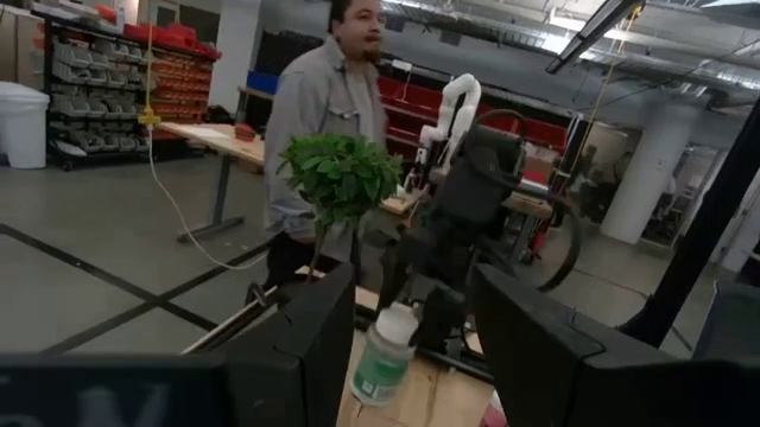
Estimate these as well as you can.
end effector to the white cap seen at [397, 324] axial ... 11.3 inches.
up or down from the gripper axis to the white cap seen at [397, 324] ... Down.
